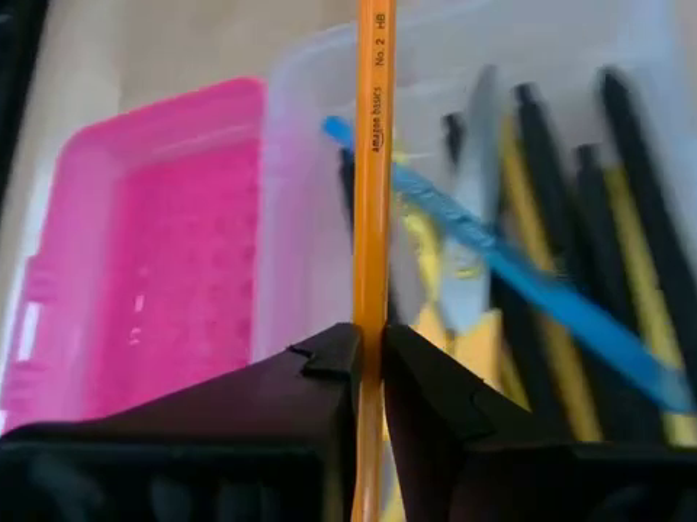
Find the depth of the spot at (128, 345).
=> It's about 0.225m away.
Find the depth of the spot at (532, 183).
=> It's about 0.171m away.
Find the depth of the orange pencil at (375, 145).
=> It's about 0.098m away.
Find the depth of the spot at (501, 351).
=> It's about 0.153m away.
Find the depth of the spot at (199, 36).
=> It's about 0.272m away.
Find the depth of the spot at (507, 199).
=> It's about 0.176m away.
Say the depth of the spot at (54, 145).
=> Around 0.296m.
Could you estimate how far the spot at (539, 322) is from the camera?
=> Looks like 0.156m.
